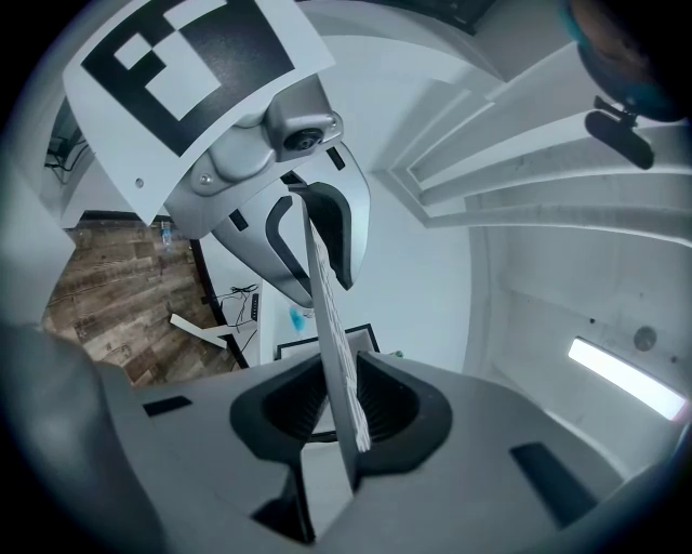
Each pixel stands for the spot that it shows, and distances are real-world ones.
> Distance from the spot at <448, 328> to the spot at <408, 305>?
approx. 0.65 m
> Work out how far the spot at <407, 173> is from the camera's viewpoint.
approx. 1.19 m
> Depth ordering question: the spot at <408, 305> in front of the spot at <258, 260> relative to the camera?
no
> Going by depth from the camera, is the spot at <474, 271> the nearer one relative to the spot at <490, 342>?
yes
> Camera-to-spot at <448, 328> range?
approx. 1.57 m
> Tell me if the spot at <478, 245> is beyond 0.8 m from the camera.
yes
